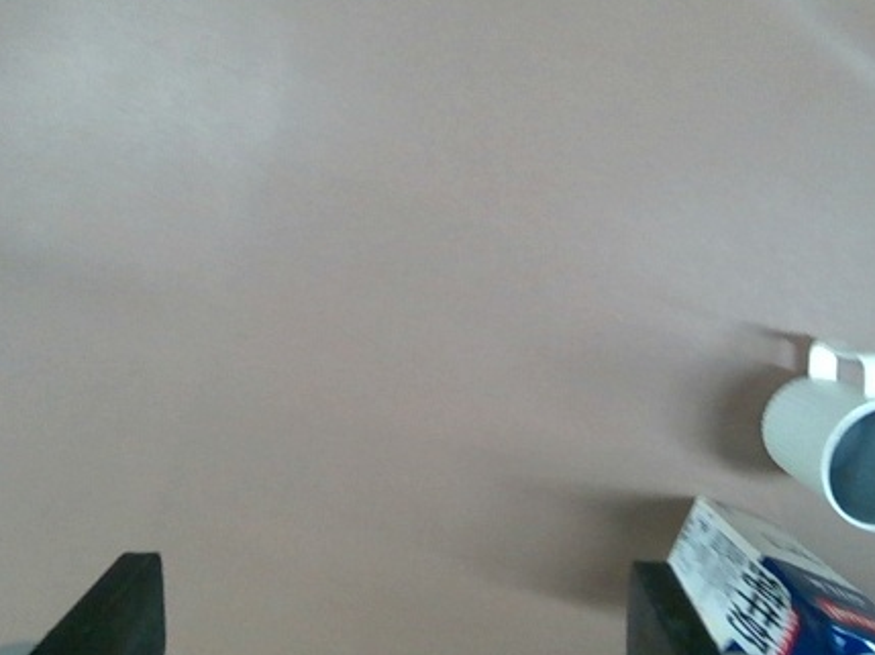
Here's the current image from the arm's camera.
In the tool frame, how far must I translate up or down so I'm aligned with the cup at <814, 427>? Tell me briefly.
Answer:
Move 4.8 centimetres down.
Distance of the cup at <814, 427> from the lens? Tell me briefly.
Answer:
The depth at the cup at <814, 427> is 51.1 centimetres.
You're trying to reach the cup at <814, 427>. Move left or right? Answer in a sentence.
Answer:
With respect to the fingers, the cup at <814, 427> is located on the right.
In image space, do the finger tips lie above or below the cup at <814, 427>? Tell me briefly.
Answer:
In the image, the finger tips are below the cup at <814, 427>.
